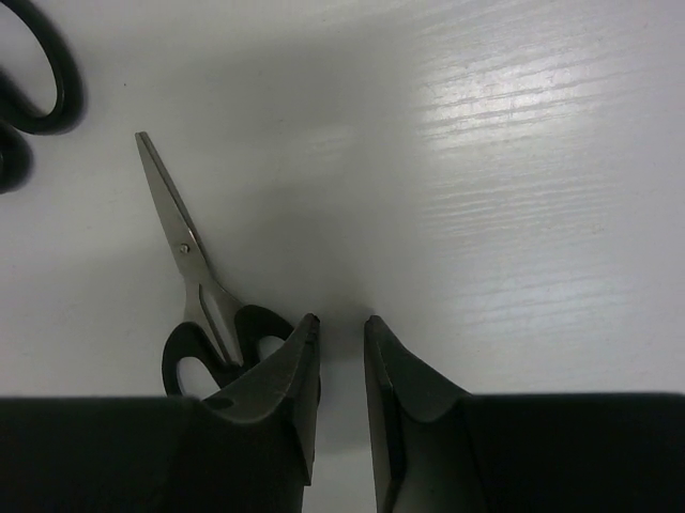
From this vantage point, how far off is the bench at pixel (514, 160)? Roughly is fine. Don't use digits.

thirteen centimetres

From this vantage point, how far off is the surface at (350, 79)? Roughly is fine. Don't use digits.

twelve centimetres

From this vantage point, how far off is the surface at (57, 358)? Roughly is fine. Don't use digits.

sixteen centimetres

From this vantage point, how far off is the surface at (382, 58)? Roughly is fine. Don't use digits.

twelve centimetres

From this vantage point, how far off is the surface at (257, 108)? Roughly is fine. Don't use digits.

thirteen centimetres

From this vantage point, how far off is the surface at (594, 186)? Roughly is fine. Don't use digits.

thirteen centimetres

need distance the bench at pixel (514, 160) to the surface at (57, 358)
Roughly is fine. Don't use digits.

eighteen centimetres

